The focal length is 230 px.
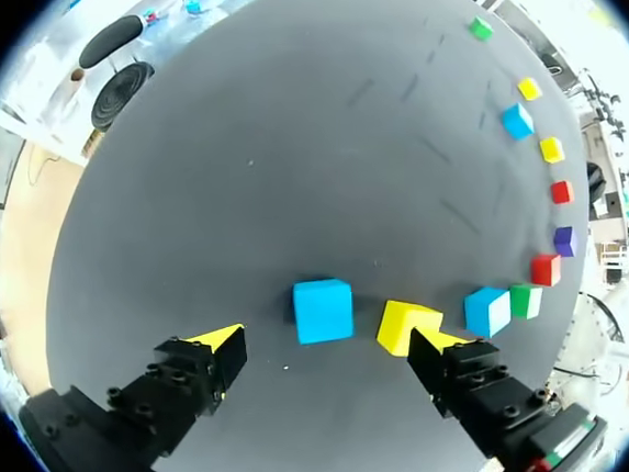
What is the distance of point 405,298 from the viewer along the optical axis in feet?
0.498

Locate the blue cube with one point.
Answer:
(324, 310)

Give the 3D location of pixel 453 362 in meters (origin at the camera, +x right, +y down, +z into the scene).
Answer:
(0.046, 0.043, 0.059)

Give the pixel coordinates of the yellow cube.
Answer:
(407, 325)

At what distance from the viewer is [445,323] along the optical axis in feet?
0.505

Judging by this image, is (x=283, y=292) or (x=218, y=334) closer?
(x=218, y=334)

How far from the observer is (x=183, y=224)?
0.452 feet

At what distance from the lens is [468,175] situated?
0.549ft

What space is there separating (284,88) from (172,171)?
0.105m

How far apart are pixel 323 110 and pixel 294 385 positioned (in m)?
0.201

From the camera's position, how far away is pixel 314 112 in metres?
0.155

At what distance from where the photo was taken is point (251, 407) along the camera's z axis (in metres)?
0.131

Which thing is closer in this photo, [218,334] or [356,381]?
[218,334]

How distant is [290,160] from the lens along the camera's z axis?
0.491 feet

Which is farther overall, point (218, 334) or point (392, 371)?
point (392, 371)

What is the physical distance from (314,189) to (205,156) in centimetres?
8.1

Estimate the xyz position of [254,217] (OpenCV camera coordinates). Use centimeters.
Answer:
(-3.9, -1.2, 14.4)

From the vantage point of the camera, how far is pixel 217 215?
0.463 ft

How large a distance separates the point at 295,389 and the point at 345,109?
20.9 centimetres
